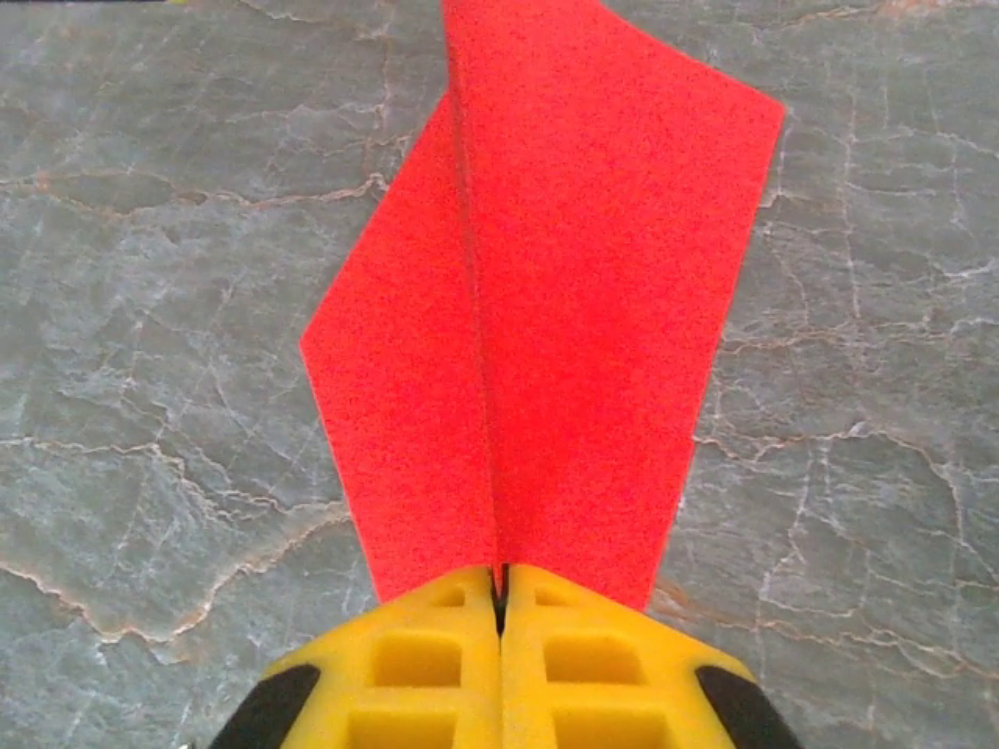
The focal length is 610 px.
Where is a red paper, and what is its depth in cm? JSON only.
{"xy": [595, 202], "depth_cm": 14.8}
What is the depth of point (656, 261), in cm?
14.0
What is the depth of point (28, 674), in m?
0.129
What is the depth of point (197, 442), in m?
0.146
